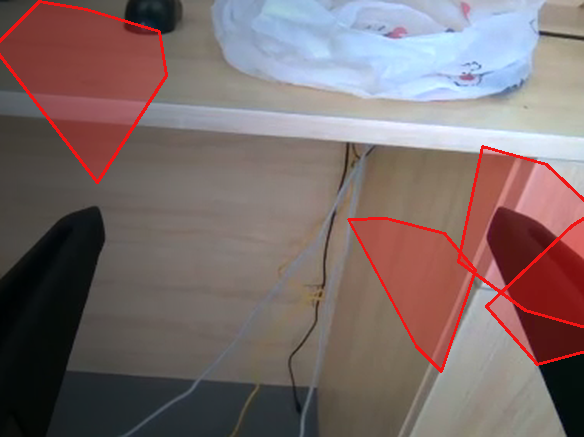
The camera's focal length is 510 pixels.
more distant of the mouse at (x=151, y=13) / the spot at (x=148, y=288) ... the spot at (x=148, y=288)
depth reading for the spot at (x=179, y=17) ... 22.1 inches
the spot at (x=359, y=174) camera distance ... 36.5 inches
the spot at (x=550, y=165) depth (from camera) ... 16.0 inches
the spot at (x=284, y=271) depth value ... 42.9 inches
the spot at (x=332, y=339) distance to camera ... 44.0 inches
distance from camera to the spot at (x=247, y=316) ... 46.3 inches
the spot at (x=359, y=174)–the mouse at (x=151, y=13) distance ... 19.7 inches
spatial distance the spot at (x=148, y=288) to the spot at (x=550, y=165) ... 36.1 inches
